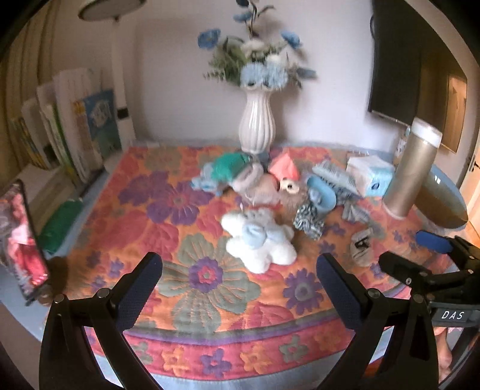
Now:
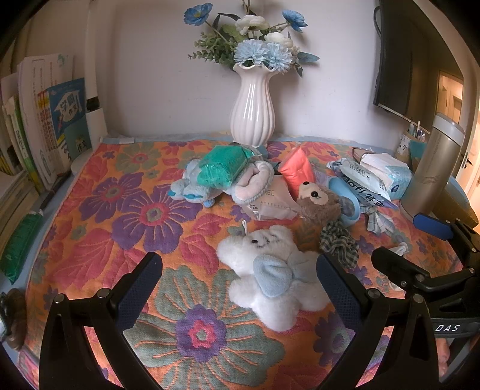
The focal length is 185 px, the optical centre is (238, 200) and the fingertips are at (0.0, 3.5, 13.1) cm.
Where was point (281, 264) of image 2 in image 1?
[259, 228]
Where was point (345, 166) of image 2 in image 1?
[320, 167]
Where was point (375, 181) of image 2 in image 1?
[345, 178]
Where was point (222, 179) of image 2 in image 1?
[226, 176]
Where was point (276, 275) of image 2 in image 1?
[255, 234]
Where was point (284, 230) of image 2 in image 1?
[268, 211]
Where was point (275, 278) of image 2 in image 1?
[254, 236]
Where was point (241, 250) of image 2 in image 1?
[236, 221]
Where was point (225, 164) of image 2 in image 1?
[228, 166]
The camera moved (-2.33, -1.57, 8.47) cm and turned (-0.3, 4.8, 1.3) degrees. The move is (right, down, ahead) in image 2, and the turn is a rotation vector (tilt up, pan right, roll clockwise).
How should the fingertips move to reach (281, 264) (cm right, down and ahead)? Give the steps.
In image 1: (259, 228)
Lens distortion: small
Corrected for the turn = (259, 228) rotated by (0.3, -4.8, -1.3) degrees = (244, 227)
Disparity in x = 244 - 281 = -37 px
Pixels from centre = 244 - 238 = 6 px
Depth = (focal length × move right - pixels from centre × move ahead) / disparity = (185 × (-2.33) - 6 × 8.47) / (-37) = (-431.05 - 50.82) / (-37) = -481.87 / (-37) = 13.0 cm
Right of the camera ≈ 3.2 cm
Down from the camera ≈ 4.8 cm
Offset = (right, down, depth) - fingertips = (3.2, 4.8, 13.0) - (0.0, 3.5, 13.1) = (3.2, 1.3, -0.1) cm
Between the fingers? maybe
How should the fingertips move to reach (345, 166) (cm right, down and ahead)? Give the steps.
In image 1: (320, 167)
Lens distortion: too large to triangulate
Depth ≈ 18.2 cm
Right of the camera ≈ 12.2 cm
Down from the camera ≈ -3.8 cm
Offset = (right, down, depth) - fingertips = (12.2, -3.8, 18.2) - (0.0, 3.5, 13.1) = (12.2, -7.3, 5.1) cm
Between the fingers? no
